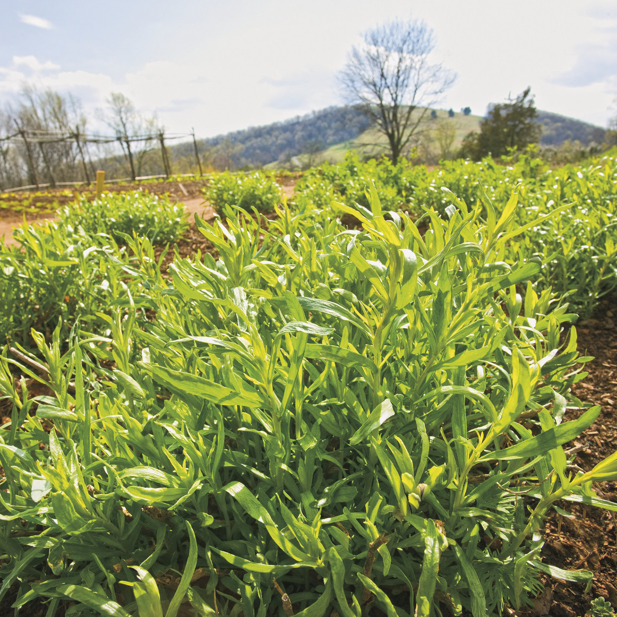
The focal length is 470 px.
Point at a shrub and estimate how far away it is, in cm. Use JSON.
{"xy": [127, 216], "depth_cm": 354.8}
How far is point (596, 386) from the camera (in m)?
2.080
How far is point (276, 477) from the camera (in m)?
1.412
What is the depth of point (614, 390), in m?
2.056
